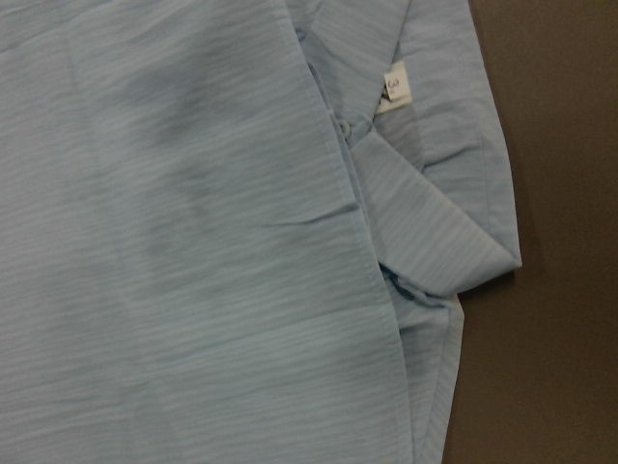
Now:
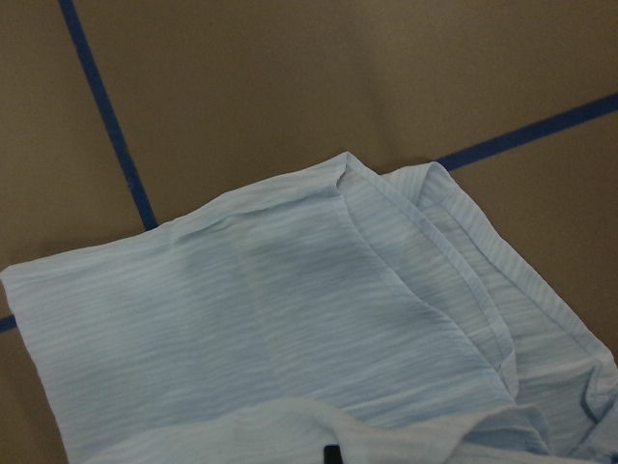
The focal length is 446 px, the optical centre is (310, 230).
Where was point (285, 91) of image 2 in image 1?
out of view
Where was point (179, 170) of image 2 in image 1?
out of view
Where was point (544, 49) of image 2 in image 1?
out of view
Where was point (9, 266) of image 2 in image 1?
out of view
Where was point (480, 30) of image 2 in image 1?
out of view
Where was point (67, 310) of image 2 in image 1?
out of view
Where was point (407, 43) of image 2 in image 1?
out of view
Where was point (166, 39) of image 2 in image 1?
out of view
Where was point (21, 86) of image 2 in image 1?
out of view
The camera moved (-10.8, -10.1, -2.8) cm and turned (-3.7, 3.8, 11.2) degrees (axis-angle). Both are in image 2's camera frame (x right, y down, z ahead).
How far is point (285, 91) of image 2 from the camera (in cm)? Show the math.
Same point in image 1: out of view, so can't triangulate
Depth ≈ 28.8 cm
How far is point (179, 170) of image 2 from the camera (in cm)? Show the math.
Same point in image 1: out of view, so can't triangulate
Depth ≈ 30.3 cm
